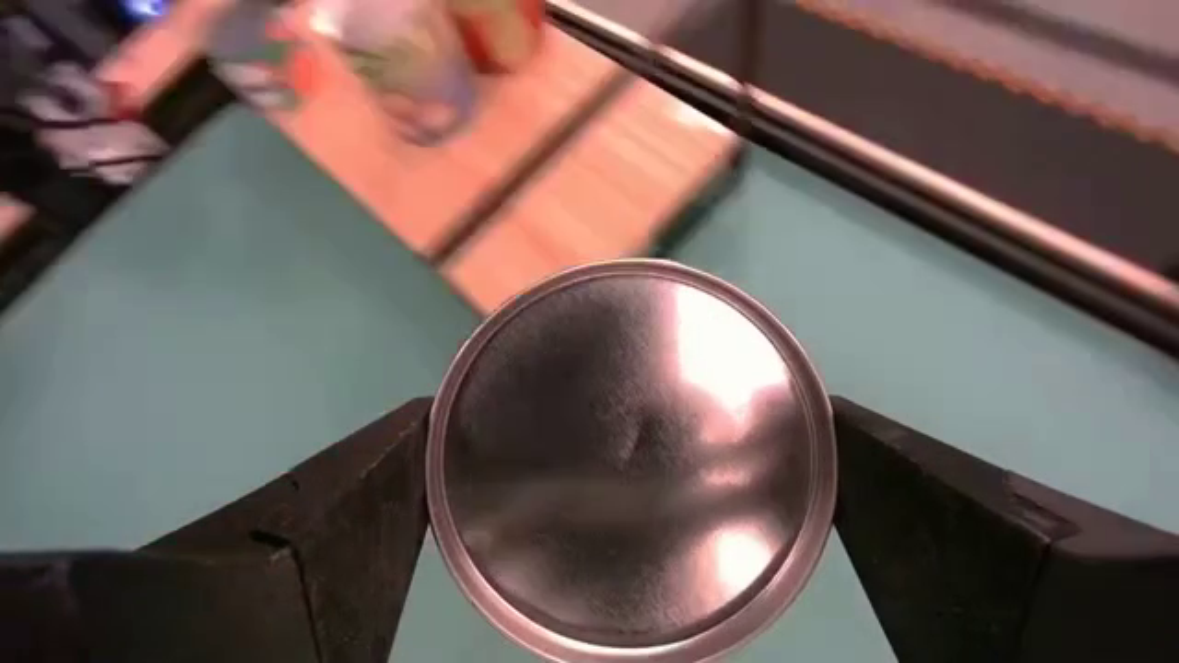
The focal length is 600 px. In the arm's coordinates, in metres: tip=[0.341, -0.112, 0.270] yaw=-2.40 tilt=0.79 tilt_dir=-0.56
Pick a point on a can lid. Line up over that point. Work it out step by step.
Can lid: pixel (632, 452)
Going straight down, the gripper lands at: (642, 429)
Offset right in the image: about 0.000 m
Offset up in the image: about -0.006 m
Image right, in the arm's axes = (cos(yaw), sin(yaw)) = (cos(-2.40), sin(-2.40)) = (-0.737, -0.675)
Image up, in the arm's axes = (-sin(yaw), cos(yaw)) = (0.675, -0.737)
Move = offset right * image right + offset up * image up = 0.000 * (-0.737, -0.675) + (-0.006) * (0.675, -0.737) = (-0.004, 0.004) m
Target = tip + move = (0.341, -0.112) + (-0.004, 0.004) = (0.337, -0.108) m
Length of the move = sqrt((-0.004)^2 + 0.004^2) = 0.006 m
Lined up already (within 0.02 m)? 0.006 < 0.02, so yes
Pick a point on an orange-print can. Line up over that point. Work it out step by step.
Orange-print can: pixel (492, 34)
Going straight down, the gripper lands at: (642, 429)
Offset right in the image: about -0.120 m
Offset up in the image: about 0.315 m
Image right, in the arm's axes = (cos(yaw), sin(yaw)) = (cos(-2.40), sin(-2.40)) = (-0.737, -0.675)
Image up, in the arm's axes = (-sin(yaw), cos(yaw)) = (0.675, -0.737)
Move = offset right * image right + offset up * image up = -0.120 * (-0.737, -0.675) + 0.315 * (0.675, -0.737) = (0.301, -0.151) m
Target = tip + move = (0.341, -0.112) + (0.301, -0.151) = (0.642, -0.263) m
Length of the move = sqrt(0.301^2 + (-0.151)^2) = 0.337 m
Lined up already (within 0.02 m)? 0.337 >= 0.02, so no
